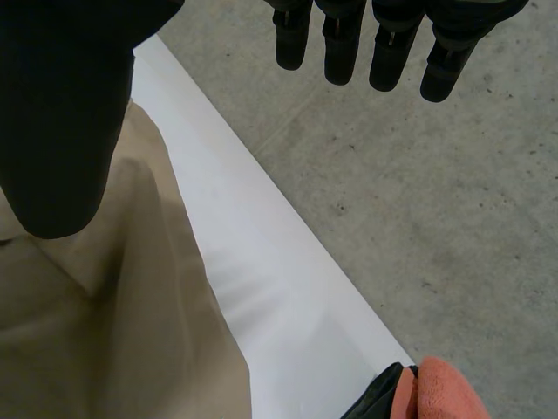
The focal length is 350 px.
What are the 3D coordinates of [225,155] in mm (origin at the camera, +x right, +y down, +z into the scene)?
(-89, -90, 609)

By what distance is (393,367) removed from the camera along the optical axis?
40.0 cm

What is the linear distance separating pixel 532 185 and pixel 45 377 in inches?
25.59

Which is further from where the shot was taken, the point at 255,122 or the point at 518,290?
the point at 255,122

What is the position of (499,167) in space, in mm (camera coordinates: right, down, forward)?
(364, -64, 556)

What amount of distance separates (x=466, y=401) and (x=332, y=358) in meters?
0.141

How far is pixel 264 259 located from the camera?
45.1 centimetres

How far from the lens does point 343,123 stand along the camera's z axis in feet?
2.163

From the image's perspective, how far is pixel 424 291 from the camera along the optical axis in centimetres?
60.9

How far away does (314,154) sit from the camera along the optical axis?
686 millimetres

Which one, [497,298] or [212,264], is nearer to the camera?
[212,264]

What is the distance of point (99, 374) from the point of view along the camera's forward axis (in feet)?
0.664

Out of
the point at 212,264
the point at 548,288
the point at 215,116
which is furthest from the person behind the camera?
the point at 215,116

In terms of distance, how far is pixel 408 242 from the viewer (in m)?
0.618

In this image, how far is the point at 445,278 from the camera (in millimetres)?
594

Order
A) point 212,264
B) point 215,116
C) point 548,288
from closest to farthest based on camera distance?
point 212,264, point 548,288, point 215,116

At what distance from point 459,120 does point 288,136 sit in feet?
1.032

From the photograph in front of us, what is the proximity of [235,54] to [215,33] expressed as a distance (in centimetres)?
7.7

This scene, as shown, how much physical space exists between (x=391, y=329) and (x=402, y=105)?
41.0cm

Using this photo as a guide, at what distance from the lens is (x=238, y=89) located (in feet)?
2.464

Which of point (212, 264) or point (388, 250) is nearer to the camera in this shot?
point (212, 264)

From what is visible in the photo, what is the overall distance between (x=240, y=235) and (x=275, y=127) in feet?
1.126

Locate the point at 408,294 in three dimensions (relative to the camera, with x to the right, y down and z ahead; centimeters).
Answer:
(24.0, 15.9, 62.0)
